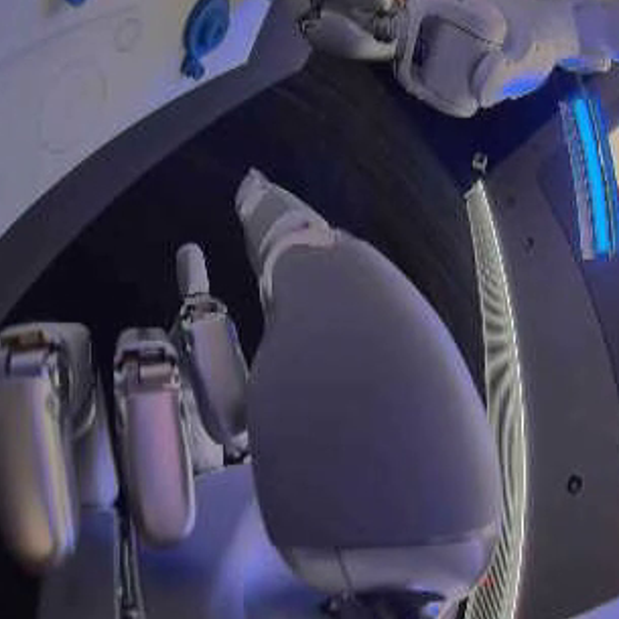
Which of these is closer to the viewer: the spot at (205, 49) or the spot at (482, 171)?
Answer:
The spot at (205, 49)
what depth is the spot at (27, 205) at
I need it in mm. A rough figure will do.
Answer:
Approx. 136 mm
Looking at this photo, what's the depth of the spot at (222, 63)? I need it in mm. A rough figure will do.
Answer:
Approx. 302 mm
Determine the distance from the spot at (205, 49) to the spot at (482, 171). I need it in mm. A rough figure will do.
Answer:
Approx. 3063 mm
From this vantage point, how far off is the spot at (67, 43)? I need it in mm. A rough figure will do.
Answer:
Approx. 94 mm
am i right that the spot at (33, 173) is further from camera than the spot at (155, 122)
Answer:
No
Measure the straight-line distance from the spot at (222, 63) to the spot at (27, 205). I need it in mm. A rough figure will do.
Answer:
Approx. 284 mm
